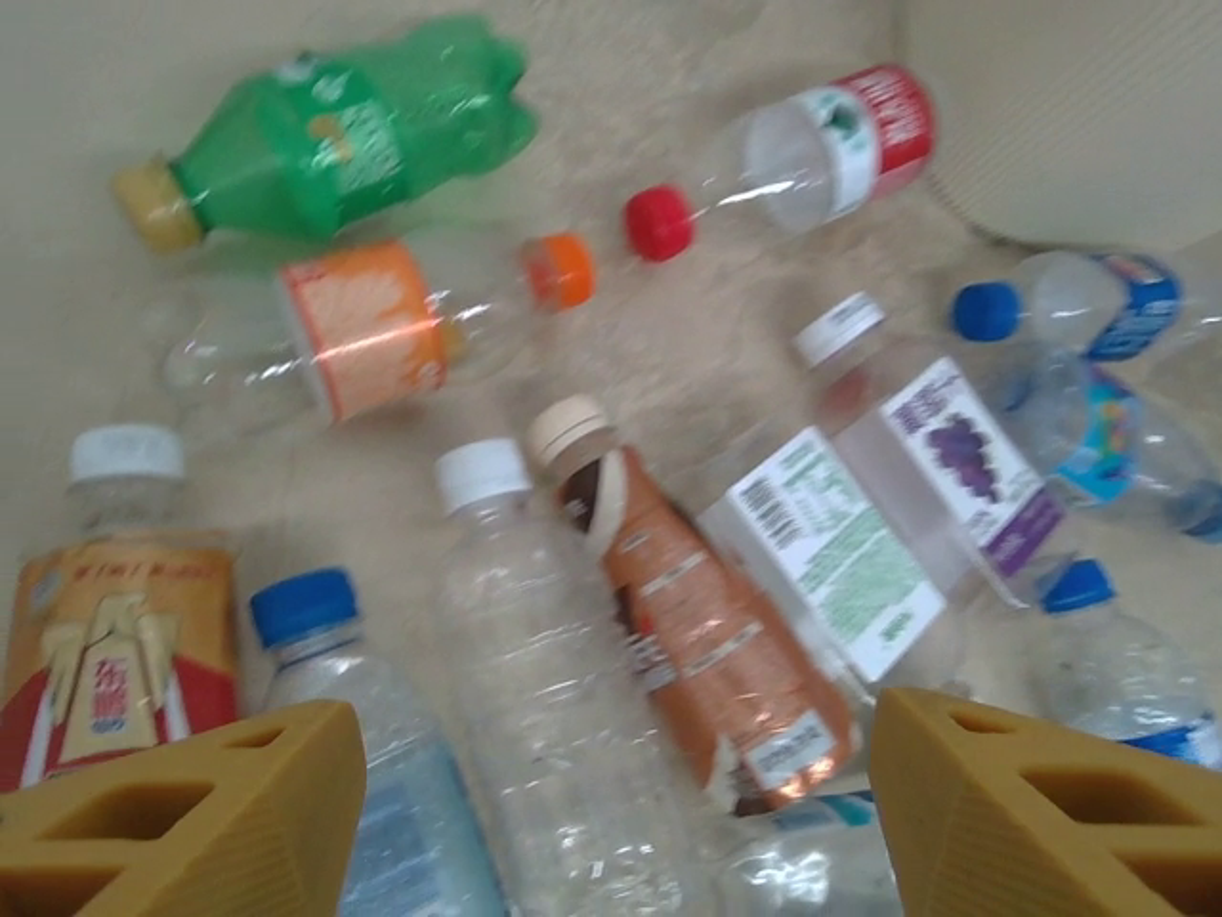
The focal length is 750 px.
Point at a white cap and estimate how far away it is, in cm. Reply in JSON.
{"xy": [485, 474], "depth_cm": 25.6}
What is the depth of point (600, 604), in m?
0.25
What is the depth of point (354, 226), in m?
0.31
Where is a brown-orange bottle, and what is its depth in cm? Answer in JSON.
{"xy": [697, 631], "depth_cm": 25.6}
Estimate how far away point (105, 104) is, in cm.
29.8
